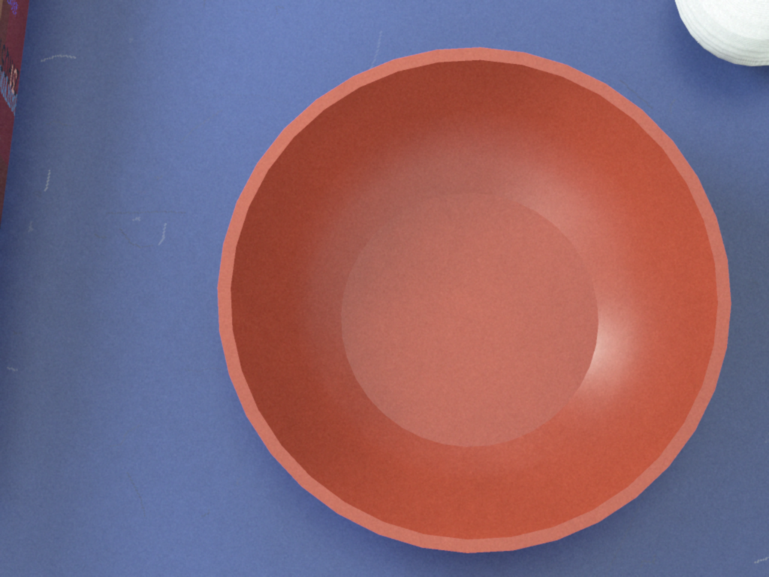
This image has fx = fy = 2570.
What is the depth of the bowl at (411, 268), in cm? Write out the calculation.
Physical size: about 11.7 cm
Edge pixels: (246, 185), (702, 414)
Apparent size = sqrt((702 - 246)^2 + (414 - 185)^2) = 510 px
Distance from the camera = focal length * physical size / apparent size = 2570 * 11.7 / 510 = 59.0 cm
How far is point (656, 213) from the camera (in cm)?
60.8
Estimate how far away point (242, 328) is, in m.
0.594
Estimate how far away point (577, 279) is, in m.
0.622
